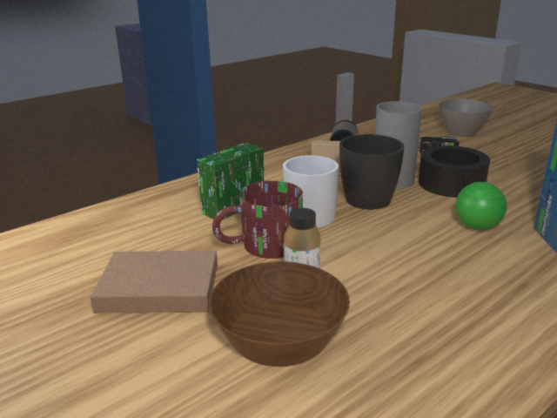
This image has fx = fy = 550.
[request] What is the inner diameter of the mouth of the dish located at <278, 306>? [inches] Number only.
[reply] 5.4
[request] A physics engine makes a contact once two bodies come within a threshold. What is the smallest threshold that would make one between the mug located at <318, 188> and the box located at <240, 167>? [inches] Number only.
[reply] 1.9
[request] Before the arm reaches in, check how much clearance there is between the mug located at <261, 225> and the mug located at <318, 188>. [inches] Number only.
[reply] 0.7
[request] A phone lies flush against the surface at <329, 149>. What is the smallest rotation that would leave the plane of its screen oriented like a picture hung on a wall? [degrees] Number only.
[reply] 2
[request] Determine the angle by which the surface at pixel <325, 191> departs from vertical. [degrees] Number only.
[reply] 1
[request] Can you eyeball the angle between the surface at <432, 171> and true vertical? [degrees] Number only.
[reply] 0
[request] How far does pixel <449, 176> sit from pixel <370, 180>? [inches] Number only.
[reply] 5.6
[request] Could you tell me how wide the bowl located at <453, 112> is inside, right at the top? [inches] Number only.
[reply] 4.1
